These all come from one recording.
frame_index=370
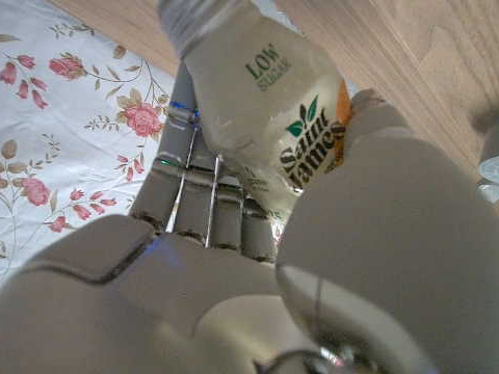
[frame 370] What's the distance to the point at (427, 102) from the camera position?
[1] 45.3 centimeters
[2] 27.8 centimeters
[2]
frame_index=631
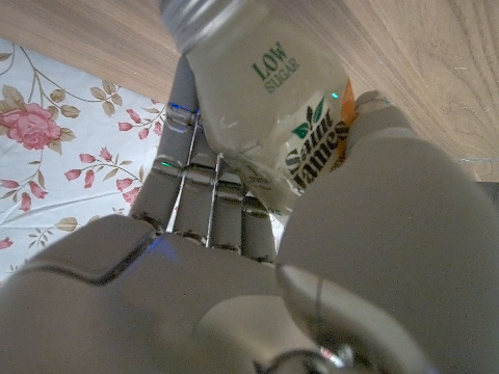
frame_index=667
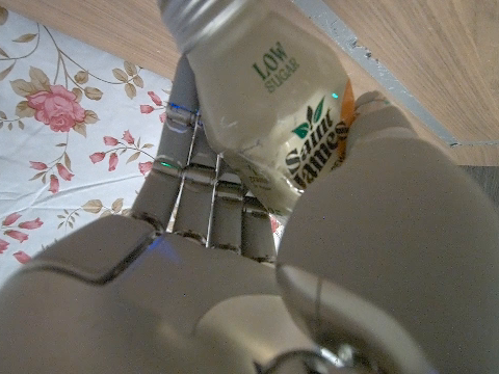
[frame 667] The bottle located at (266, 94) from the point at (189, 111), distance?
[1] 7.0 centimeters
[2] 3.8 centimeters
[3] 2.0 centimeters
[2]
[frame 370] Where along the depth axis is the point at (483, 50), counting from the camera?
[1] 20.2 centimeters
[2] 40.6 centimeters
[1]
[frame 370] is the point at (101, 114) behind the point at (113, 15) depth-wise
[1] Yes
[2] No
[1]
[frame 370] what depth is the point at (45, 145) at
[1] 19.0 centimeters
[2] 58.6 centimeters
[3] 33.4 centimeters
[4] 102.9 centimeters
[3]
